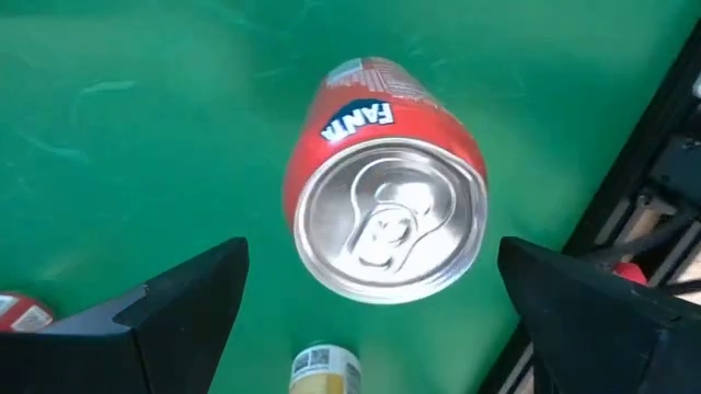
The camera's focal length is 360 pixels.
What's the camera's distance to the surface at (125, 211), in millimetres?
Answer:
Its depth is about 238 millimetres.
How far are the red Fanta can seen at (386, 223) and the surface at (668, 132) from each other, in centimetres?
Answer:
Roughly 20.5 centimetres in a straight line.
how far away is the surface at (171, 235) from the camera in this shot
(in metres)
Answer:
Around 0.247 metres.
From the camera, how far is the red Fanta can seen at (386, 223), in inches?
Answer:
Roughly 4.1 inches from the viewpoint.
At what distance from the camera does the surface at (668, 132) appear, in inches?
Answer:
It's about 8.0 inches away.
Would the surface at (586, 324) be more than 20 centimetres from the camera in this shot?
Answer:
no
